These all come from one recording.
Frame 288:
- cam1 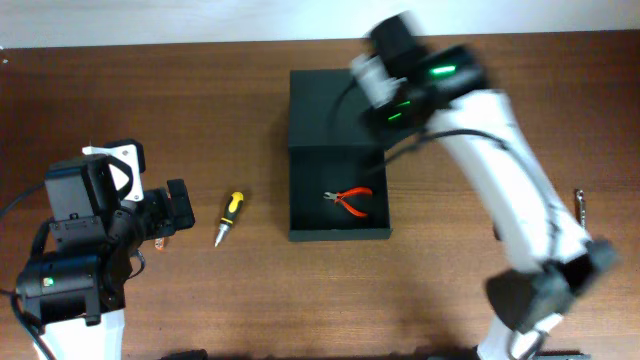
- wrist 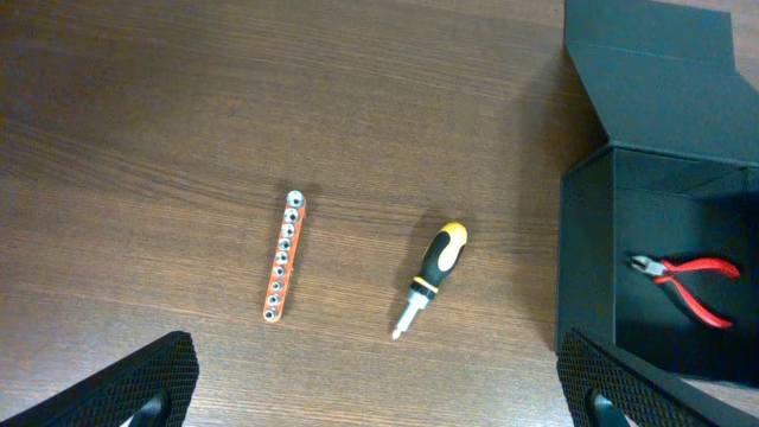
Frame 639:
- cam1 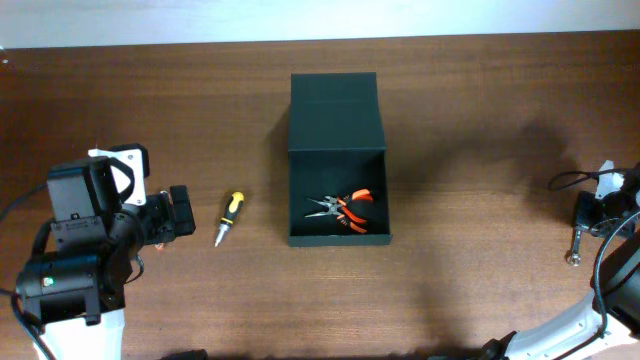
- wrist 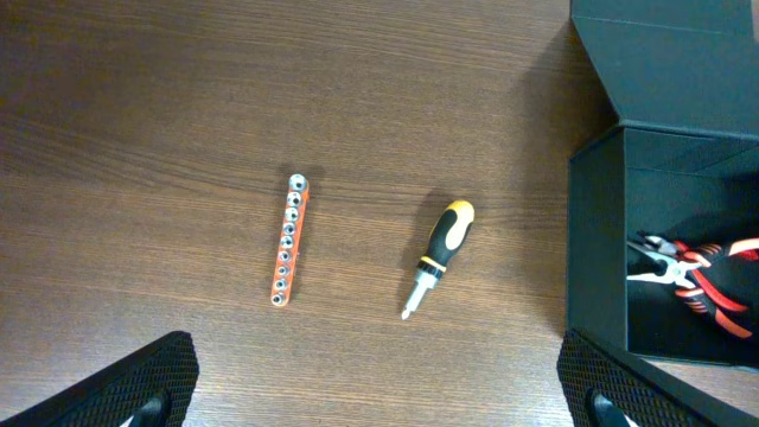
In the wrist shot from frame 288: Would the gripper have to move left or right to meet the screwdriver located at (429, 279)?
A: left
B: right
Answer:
B
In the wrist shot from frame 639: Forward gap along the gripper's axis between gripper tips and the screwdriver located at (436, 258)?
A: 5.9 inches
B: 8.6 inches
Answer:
B
